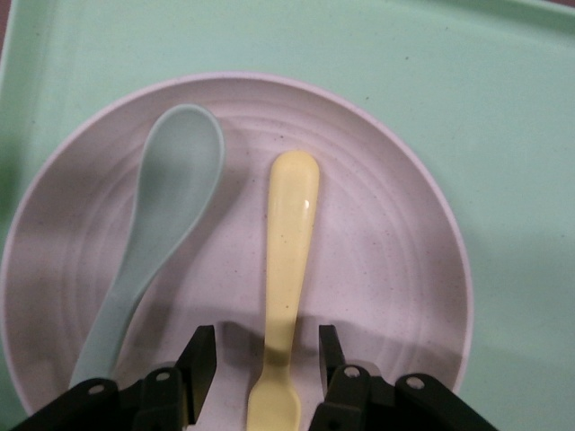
* **spoon position in the image:** (172, 197)
* **lens-to-spot at (305, 402) distance (inches):** 6.6
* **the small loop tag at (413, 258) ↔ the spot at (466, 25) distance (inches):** no small loop tag in view
* **the fork distance from viewpoint (inches):** 6.1
* **plate pixel:** (387, 268)
* **the spot at (289, 171) depth value (inches):** 6.0
